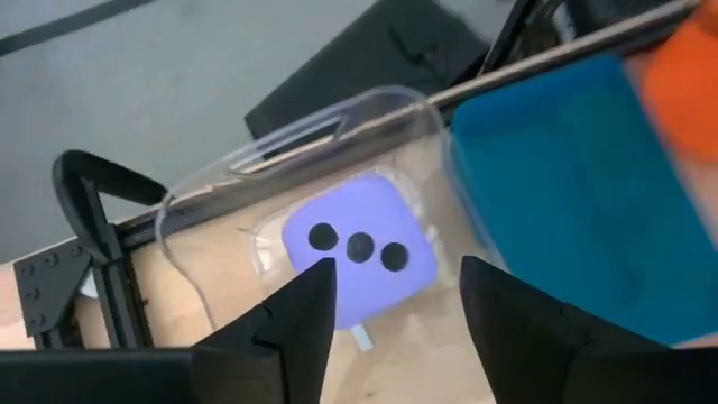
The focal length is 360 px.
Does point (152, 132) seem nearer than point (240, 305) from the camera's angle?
No

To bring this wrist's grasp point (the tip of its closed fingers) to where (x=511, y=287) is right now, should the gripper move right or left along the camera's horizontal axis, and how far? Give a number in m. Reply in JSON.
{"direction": "right", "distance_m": 0.023}

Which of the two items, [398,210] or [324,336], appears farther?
[398,210]

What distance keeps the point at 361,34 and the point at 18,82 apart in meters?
1.378

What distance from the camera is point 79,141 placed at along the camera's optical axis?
1.257m

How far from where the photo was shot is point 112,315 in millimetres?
273

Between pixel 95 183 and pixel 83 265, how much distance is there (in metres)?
0.065

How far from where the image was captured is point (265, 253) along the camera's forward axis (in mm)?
299

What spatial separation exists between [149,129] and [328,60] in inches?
32.70

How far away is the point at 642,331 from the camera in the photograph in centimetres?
23.8

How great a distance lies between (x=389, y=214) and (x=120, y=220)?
8.74 inches

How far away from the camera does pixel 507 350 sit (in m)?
0.077

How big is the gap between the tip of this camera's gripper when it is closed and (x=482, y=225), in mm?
152

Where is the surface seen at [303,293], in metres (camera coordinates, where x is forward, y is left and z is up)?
(0.079, 0.013, -0.019)

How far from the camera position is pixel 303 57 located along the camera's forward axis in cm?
125.7

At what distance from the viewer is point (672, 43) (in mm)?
264

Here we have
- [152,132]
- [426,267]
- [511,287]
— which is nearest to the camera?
[511,287]

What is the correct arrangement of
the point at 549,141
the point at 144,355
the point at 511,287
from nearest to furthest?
the point at 144,355
the point at 511,287
the point at 549,141

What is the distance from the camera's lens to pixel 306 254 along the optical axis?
211 mm

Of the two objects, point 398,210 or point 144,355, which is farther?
point 398,210

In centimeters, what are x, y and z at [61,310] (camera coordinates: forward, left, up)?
(27.2, 22.8, -7.9)

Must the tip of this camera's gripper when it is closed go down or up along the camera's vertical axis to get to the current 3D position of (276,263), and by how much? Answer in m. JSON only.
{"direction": "down", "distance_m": 0.028}

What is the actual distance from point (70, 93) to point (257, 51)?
69.7 cm

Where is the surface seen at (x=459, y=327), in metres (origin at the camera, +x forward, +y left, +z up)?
(0.280, -0.075, -0.094)

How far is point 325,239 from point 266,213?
11.2 centimetres

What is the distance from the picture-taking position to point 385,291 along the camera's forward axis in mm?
207

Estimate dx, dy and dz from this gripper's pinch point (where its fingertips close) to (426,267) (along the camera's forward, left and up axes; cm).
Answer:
(10.2, -2.8, -1.7)
